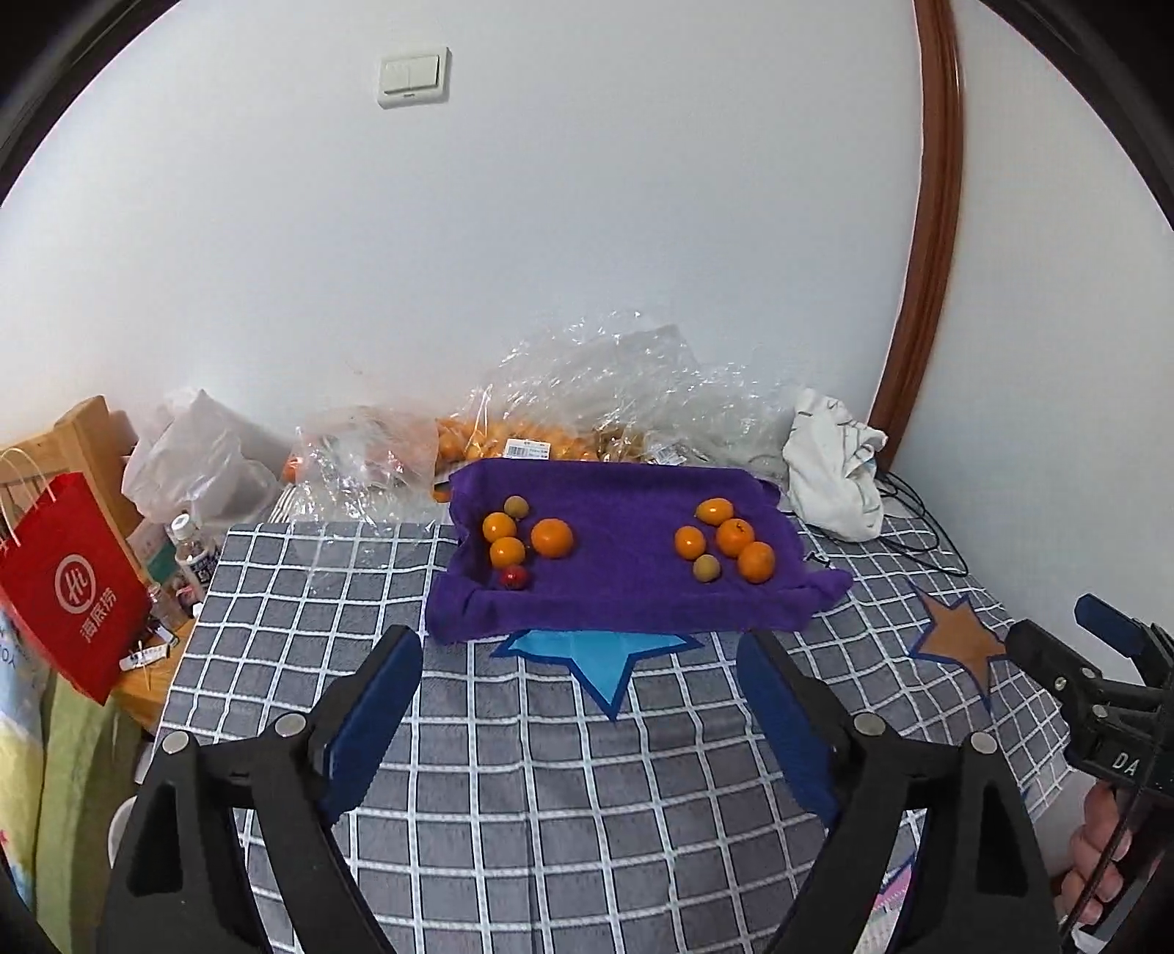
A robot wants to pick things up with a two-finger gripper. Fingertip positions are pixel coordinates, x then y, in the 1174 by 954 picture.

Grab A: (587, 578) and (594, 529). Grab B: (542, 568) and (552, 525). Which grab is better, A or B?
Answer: B

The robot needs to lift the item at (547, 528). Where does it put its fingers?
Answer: [[528, 539], [576, 550]]

